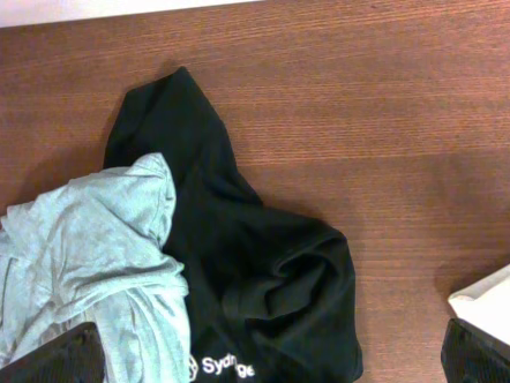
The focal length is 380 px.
The move that takes the tool tip to the dark garment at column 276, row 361, in its own frame, is 0.1 cm to the right, 16.3 cm down and 13.8 cm forward.
